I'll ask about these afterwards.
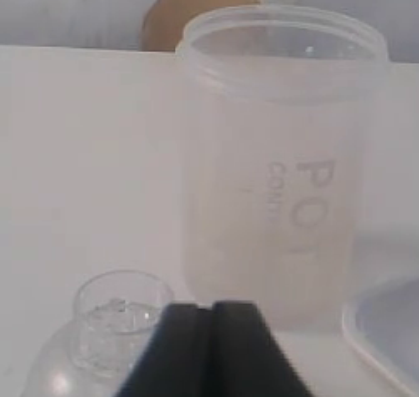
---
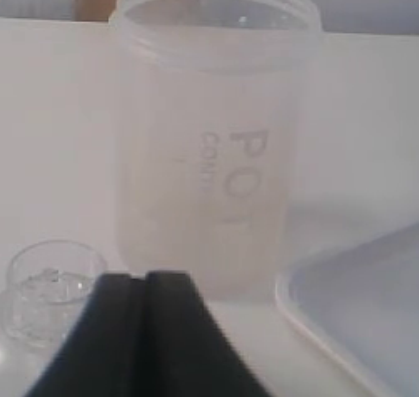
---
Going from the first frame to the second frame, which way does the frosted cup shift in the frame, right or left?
Left

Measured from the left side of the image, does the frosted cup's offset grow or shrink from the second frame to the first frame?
Grow

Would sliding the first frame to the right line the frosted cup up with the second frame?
No

